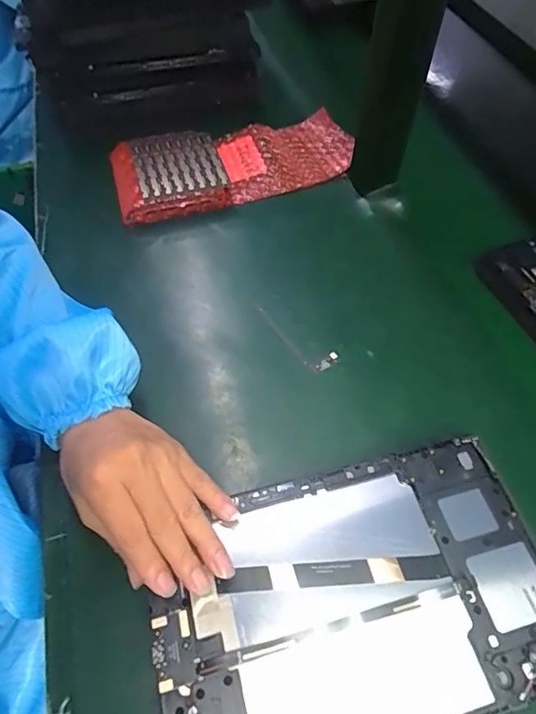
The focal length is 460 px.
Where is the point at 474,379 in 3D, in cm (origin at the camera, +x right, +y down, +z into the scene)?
(17.3, 1.9, 38.6)

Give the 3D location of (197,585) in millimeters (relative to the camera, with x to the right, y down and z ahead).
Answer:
(-41, 134, 271)

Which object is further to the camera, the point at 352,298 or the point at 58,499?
the point at 352,298

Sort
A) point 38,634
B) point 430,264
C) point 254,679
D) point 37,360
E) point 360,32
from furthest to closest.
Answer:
point 360,32 → point 430,264 → point 38,634 → point 37,360 → point 254,679

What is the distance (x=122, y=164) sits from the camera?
51.6 cm

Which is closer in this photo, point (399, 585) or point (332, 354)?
point (399, 585)

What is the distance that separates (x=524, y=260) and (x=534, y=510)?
230mm

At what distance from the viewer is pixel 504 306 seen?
16.58 inches

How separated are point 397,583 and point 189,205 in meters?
0.397

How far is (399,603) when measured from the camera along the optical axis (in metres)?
0.270

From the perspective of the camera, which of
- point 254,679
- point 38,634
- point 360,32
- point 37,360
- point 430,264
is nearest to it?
point 254,679

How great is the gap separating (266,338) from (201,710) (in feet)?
0.856

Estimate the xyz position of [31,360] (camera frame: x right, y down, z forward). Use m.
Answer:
(-0.159, 0.002, 0.310)

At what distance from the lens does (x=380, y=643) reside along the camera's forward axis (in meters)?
0.265

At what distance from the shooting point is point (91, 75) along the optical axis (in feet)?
1.709

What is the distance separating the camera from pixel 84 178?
1.848 ft

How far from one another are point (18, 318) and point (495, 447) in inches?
14.60

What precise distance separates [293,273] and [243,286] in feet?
0.166

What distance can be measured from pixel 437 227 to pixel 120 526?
0.406 metres

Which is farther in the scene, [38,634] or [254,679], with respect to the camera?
[38,634]

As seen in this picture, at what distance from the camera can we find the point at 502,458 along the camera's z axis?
349mm

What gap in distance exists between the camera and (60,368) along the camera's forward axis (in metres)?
0.311

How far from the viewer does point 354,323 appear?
0.411 metres
